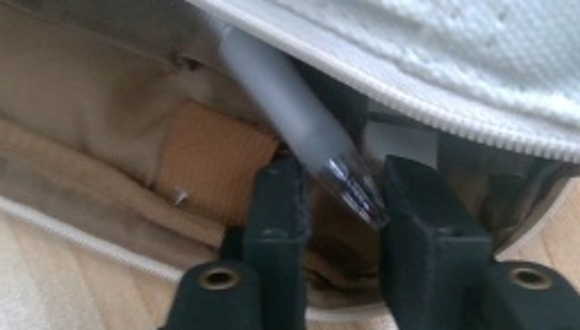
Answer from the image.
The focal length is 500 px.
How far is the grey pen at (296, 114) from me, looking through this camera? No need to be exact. 96 millimeters
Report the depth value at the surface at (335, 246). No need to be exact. 96 millimeters
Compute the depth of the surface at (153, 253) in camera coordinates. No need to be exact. 116 millimeters
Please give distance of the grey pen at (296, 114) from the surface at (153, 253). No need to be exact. 49 millimeters
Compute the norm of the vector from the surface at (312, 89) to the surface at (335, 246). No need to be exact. 35 millimeters
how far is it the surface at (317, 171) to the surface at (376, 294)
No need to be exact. 28 millimeters
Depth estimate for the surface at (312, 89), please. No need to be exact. 108 millimeters
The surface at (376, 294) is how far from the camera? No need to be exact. 100 millimeters
